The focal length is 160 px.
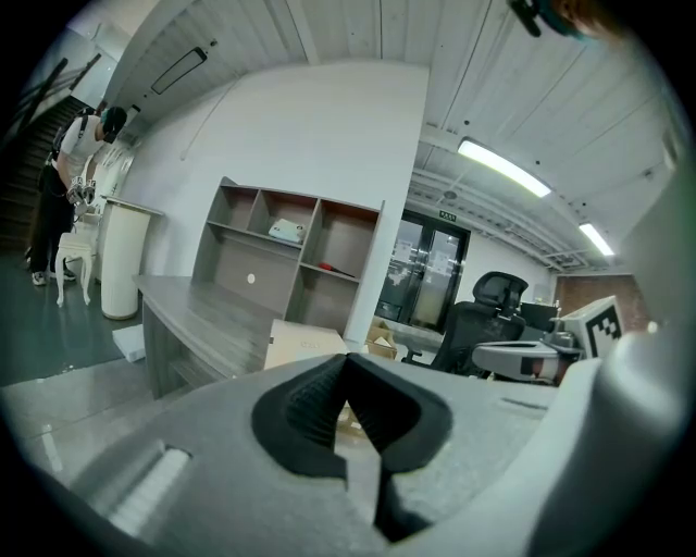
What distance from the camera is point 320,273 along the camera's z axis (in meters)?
0.75

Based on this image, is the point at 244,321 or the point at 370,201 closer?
the point at 244,321

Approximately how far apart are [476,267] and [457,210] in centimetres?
130.7

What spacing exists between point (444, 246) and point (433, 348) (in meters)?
2.16

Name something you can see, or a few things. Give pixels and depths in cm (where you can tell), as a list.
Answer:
- person [65,186]
- folder [306,345]: 44.0 cm
- tabletop [190,308]
- office chair [479,317]: 67.6 cm

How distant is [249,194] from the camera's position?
75.5cm

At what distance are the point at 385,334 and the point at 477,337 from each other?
116.2 cm

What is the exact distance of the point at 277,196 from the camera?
70.3cm

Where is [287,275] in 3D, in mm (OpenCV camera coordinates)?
(-293, 4, 768)

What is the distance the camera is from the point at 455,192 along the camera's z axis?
216.3 centimetres

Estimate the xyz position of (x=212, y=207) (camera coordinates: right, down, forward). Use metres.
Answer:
(-0.724, -0.362, 0.694)

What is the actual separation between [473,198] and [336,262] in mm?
2755

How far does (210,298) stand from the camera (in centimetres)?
61.0

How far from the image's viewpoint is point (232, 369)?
0.30 m

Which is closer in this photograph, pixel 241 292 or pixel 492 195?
pixel 241 292

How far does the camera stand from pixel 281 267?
772 millimetres

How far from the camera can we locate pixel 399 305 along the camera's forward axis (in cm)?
334.3

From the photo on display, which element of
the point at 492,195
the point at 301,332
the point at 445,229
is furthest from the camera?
the point at 445,229
